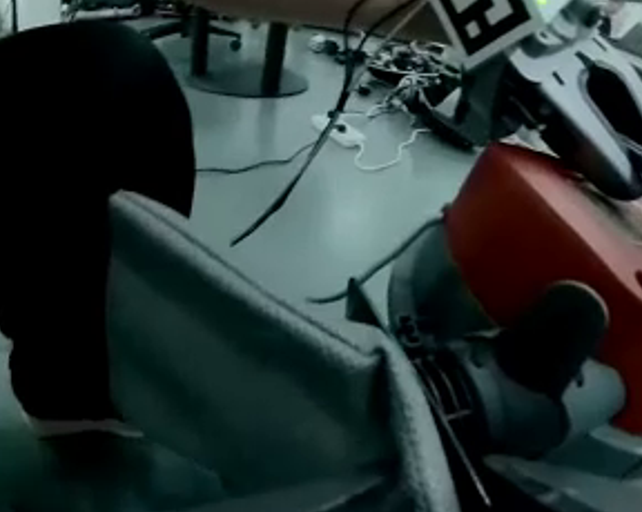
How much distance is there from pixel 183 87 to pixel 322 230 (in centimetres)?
112.4

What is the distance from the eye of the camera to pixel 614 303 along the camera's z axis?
101 mm

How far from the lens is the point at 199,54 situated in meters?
1.55

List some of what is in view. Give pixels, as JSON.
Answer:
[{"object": "grey dust bag", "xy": [232, 350]}, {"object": "dark inlet", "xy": [551, 337]}]

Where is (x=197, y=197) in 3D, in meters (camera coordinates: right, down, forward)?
(-0.311, -0.146, 0.884)

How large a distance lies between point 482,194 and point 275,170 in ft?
2.95

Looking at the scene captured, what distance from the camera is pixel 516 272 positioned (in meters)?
0.14

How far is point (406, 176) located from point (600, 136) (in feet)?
3.15

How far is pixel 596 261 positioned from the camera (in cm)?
10.8

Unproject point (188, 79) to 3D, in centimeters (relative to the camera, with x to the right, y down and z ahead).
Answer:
(-65.7, -81.0, 157.9)

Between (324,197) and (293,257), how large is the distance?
0.836 feet

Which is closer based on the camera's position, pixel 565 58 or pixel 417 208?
pixel 565 58

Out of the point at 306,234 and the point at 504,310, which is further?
the point at 306,234

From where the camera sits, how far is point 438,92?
4.736 ft

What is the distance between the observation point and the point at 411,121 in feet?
4.95

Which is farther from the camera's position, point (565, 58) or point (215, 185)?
point (215, 185)

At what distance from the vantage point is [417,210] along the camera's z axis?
37.22 inches

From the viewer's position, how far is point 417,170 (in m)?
1.14
